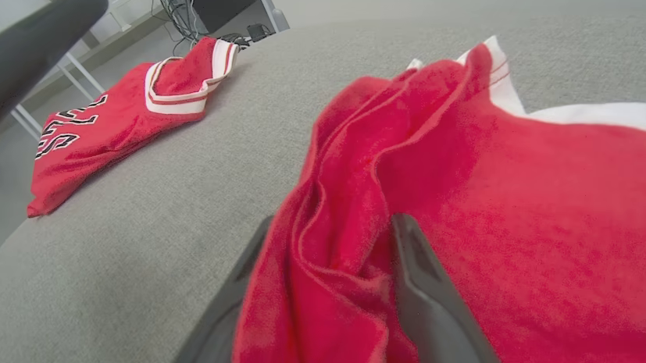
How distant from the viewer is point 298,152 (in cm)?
25.5

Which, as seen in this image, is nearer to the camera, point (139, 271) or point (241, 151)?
point (139, 271)

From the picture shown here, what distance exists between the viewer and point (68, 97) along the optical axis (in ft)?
6.223

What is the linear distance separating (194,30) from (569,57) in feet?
6.821

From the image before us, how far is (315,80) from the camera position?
0.337m

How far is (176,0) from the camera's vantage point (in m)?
1.940

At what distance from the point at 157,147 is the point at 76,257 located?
4.74 inches

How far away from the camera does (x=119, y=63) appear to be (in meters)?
2.101

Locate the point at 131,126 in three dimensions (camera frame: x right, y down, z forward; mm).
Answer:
(-186, -54, 377)

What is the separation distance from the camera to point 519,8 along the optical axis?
612 millimetres

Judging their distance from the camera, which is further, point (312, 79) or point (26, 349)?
point (312, 79)

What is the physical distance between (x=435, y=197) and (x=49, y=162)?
0.391m

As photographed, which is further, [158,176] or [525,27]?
[158,176]

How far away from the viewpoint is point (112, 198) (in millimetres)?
328

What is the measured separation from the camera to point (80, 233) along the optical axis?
0.311 meters

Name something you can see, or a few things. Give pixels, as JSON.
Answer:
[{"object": "garment", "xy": [612, 229]}]

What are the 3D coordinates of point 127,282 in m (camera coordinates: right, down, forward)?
(-0.121, 0.062, 0.237)

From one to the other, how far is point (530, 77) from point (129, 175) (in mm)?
326
